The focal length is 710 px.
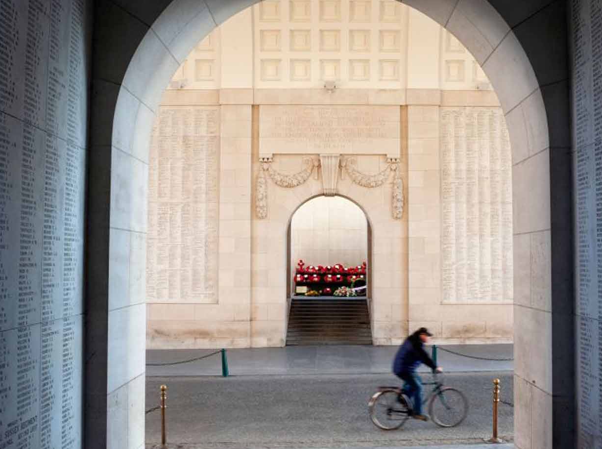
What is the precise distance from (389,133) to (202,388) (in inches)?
322

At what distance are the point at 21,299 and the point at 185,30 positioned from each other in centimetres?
270

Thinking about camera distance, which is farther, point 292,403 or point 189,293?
point 189,293

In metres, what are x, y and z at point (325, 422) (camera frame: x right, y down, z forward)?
(0.37, 2.94, 10.68)

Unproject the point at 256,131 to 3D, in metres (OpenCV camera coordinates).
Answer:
(-1.12, -2.36, 18.09)

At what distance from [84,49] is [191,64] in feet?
44.9

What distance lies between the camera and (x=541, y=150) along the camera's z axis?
4.87 m

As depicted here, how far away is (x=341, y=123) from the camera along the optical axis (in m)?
18.0

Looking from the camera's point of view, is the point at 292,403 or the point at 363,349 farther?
the point at 363,349

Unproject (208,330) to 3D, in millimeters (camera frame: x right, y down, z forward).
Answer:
(-2252, 2604, 17785)

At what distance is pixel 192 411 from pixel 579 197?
838 centimetres

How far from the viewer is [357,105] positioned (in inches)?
705

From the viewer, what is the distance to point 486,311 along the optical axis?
1764cm

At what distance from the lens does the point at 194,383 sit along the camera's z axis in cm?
1361

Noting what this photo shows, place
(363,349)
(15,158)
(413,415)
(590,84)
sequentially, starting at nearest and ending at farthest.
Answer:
(15,158) → (590,84) → (413,415) → (363,349)

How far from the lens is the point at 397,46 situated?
58.8ft

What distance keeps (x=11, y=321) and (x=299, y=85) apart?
49.0ft

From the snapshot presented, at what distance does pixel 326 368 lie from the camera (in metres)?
14.9

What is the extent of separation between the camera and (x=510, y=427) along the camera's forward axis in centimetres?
1032

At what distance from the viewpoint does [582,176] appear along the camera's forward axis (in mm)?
4463

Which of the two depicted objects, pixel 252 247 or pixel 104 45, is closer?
pixel 104 45

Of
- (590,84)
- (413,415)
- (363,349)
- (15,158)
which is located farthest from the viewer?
(363,349)

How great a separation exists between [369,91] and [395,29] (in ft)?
5.56
